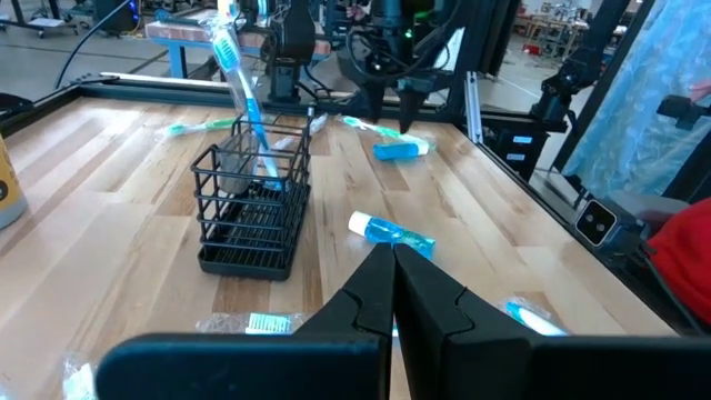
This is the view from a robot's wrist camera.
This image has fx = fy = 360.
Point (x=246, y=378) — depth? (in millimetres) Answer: 36 millimetres
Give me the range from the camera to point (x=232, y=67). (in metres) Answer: 0.324 metres
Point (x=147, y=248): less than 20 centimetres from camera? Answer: no
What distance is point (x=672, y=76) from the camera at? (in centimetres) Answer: 205.4 centimetres
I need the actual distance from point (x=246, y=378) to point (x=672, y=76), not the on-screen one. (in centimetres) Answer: 282.4 centimetres
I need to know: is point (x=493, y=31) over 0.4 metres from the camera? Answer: yes
